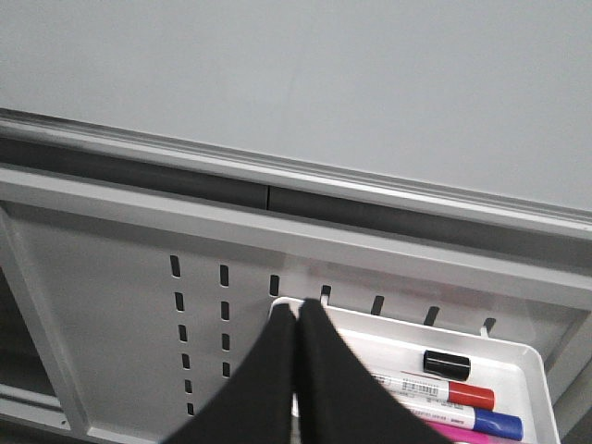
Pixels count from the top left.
- How far is it from the loose black cap at column 449, row 363 over to the slotted panel at column 112, row 278? (Unit: meters)
- 0.276 meters
- Planning a pinch grasp on the loose black cap: how wide is it? (Unit: meters)
- 0.017 meters
